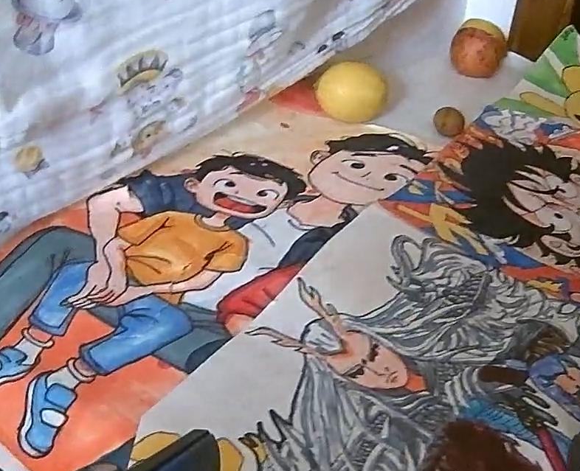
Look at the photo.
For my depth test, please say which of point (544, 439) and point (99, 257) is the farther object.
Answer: point (99, 257)
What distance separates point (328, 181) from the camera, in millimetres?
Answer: 384
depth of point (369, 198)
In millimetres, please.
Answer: 367
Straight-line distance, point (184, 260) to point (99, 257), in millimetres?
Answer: 49
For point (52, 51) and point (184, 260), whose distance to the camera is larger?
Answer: point (184, 260)
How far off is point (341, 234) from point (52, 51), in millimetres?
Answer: 188
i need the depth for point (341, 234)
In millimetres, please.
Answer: 313
